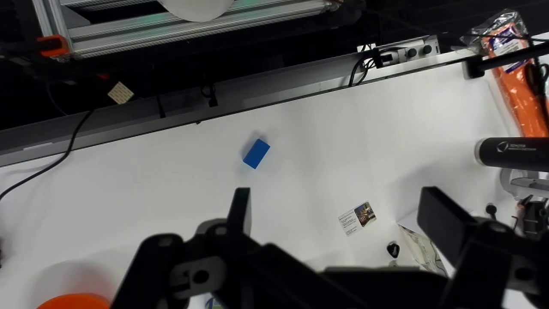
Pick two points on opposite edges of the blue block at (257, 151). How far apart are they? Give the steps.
Actual span ~ 6.0 cm
Edges: (248, 165), (264, 142)
Span in pixels = sqrt((264 - 248)**2 + (165 - 142)**2) = 28 px
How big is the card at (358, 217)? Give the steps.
Actual span ~ 8.2 cm
Edges: (342, 226), (372, 210)
Span in pixels = sqrt((372 - 342)**2 + (226 - 210)**2) = 34 px
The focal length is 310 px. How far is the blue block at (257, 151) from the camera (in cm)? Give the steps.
Depth = focal length * actual span / span in pixels = 310 * 6.0 / 28 = 66.4 cm
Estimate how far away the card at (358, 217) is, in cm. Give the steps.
Depth = focal length * actual span / span in pixels = 310 * 8.2 / 34 = 74.8 cm
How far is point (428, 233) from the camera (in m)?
0.152
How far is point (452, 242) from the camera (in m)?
0.132
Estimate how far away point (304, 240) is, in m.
0.733
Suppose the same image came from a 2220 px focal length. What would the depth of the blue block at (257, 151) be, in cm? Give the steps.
Depth = focal length * actual span / span in pixels = 2220 * 6.0 / 28 = 475.7 cm
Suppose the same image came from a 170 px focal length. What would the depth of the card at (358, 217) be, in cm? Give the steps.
Depth = focal length * actual span / span in pixels = 170 * 8.2 / 34 = 41.0 cm
